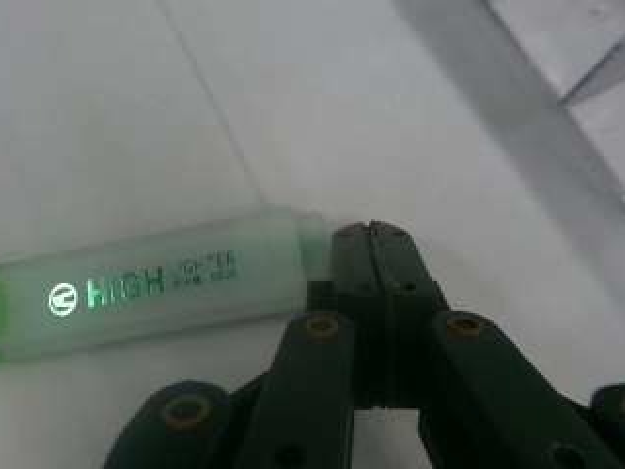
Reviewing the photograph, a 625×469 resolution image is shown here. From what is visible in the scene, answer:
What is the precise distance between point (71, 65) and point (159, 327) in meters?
0.090

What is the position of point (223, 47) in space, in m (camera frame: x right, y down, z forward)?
(-0.027, -0.058, 0.132)

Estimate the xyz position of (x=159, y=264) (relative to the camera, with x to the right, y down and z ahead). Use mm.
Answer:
(-37, 7, 103)

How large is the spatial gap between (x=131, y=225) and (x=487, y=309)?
3.94 inches

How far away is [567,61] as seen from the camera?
12.3 cm

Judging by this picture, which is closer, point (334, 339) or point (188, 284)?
point (334, 339)

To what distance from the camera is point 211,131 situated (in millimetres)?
126

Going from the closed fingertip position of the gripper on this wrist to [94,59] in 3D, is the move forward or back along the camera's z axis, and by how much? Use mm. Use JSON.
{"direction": "forward", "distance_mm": 22}

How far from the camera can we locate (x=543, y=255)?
0.366 feet

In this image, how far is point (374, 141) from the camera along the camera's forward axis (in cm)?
12.2

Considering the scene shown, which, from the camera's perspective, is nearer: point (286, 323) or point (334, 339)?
point (334, 339)

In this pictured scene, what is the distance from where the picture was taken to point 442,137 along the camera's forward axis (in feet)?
0.396

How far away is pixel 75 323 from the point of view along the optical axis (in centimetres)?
10.2

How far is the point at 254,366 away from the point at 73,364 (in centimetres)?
4.8

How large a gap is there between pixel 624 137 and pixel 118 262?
5.55 inches

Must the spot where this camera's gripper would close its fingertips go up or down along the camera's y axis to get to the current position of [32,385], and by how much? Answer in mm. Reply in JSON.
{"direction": "down", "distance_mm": 31}

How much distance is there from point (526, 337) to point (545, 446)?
6.8 cm

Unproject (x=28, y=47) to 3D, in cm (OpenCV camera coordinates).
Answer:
(-9.0, -5.9, 13.6)

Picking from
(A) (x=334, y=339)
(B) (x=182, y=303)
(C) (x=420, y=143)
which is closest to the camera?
(A) (x=334, y=339)

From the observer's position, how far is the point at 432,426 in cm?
7.1

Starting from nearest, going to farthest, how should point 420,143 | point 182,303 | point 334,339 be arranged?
point 334,339 < point 182,303 < point 420,143

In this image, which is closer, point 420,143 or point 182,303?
point 182,303

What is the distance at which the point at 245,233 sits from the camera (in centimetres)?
10.5

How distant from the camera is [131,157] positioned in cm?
12.6

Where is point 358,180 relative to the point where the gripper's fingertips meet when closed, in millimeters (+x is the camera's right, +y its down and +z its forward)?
(0, -24, 8)

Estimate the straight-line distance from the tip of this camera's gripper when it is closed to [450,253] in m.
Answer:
0.024

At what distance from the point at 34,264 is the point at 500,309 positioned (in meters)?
0.119
